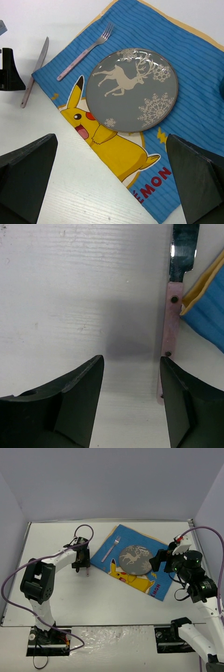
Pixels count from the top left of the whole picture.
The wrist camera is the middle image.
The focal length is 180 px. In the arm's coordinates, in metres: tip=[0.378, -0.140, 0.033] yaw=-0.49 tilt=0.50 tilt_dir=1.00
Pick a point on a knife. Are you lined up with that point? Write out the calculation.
Knife: pixel (172, 317)
Spot straight below the gripper: (131, 352)
Error right in the picture ≈ 0.032 m
Error up in the picture ≈ 0.033 m
Picture right, in the arm's axes = (cos(yaw), sin(yaw)) = (cos(-0.49), sin(-0.49)) = (0.882, -0.471)
Picture up, in the arm's axes = (-sin(yaw), cos(yaw)) = (0.471, 0.882)
Move = error right × picture right + error up × picture up = 0.032 × (0.882, -0.471) + 0.033 × (0.471, 0.882) = (0.044, 0.014) m
Goal = tip + move = (0.378, -0.140) + (0.044, 0.014) = (0.422, -0.126) m
Distance to move = √(0.044² + 0.014²) = 0.046 m
Lined up (within 0.02 m)? 0.046 ≥ 0.02, so no
